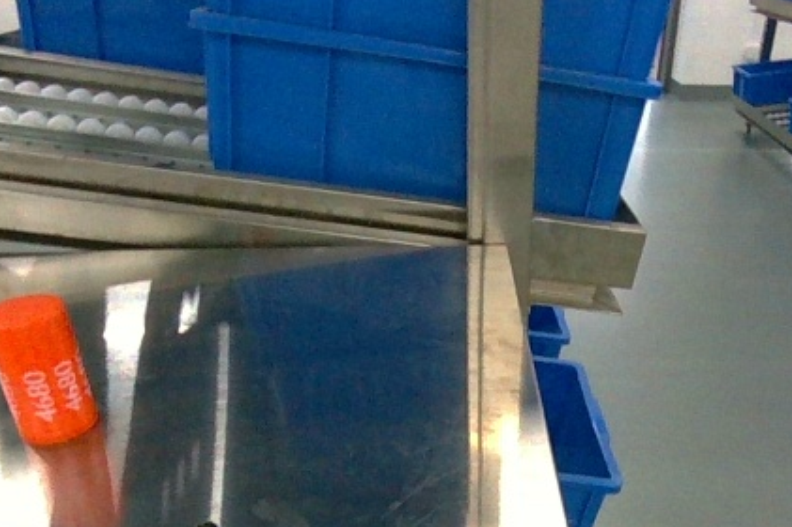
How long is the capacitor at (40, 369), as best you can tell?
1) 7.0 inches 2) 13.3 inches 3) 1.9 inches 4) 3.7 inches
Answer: 4
